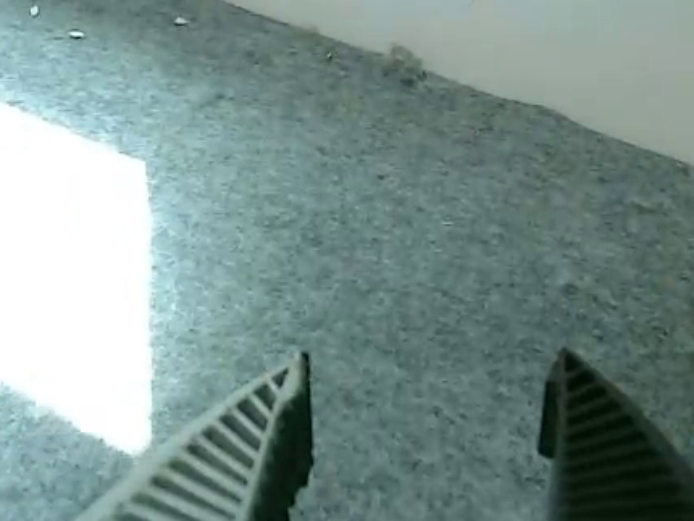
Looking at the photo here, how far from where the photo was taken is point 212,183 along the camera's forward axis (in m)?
0.330

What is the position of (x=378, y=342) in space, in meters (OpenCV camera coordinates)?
(0.012, 0.031, 0.271)

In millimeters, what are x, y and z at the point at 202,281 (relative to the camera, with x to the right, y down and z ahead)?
(-56, 8, 287)

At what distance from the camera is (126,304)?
280 mm

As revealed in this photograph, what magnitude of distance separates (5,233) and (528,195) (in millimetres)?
229

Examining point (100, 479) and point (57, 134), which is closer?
point (100, 479)

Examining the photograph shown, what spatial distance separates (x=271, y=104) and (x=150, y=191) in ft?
0.292

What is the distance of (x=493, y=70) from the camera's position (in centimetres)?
46.2

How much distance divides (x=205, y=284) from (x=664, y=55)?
293mm

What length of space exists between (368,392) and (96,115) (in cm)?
19.9

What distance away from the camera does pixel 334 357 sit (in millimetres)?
265

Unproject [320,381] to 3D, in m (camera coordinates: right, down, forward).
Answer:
(-0.009, 0.043, 0.257)

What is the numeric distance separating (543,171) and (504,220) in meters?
0.048

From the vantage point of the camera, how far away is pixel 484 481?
0.234 meters

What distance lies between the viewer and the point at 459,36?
18.13 inches

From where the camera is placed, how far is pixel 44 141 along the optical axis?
33.8 centimetres

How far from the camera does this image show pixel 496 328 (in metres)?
0.283

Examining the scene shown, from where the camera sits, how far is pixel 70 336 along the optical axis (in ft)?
0.881

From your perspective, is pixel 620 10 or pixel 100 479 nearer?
pixel 100 479

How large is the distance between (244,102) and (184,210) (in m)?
0.088

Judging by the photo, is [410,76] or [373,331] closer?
[373,331]
